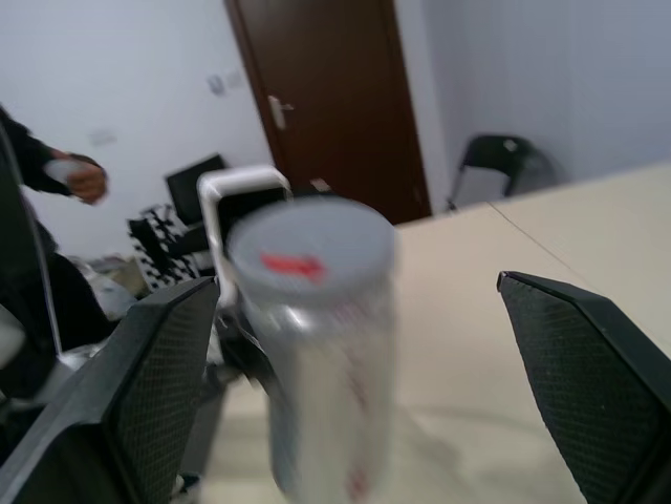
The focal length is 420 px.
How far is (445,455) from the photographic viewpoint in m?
0.285

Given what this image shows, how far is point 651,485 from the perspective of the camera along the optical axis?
60 millimetres

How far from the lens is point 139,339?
0.218 feet

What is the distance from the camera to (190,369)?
0.081 m

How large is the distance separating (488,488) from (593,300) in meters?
0.233

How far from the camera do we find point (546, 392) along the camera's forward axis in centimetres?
8.2

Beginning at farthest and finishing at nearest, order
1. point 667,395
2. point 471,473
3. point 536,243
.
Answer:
1. point 536,243
2. point 471,473
3. point 667,395

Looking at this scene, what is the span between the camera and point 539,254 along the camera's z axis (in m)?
0.512

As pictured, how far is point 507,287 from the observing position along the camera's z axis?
100 mm

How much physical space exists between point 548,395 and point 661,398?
0.026 metres

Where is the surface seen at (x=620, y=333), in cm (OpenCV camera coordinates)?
(4.8, 1.4, 6.7)

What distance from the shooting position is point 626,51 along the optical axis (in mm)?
810

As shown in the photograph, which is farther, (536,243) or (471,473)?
(536,243)

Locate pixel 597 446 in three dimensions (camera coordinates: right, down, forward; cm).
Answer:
(4.4, 3.2, 6.8)

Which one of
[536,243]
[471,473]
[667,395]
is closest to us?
[667,395]

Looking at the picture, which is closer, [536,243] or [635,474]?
[635,474]

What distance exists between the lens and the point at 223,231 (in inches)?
8.38

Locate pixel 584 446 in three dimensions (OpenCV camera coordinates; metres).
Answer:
(0.044, 0.034, 0.070)

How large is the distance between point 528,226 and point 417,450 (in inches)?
16.43

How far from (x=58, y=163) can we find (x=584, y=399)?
34.58 inches

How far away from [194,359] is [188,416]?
0.011m
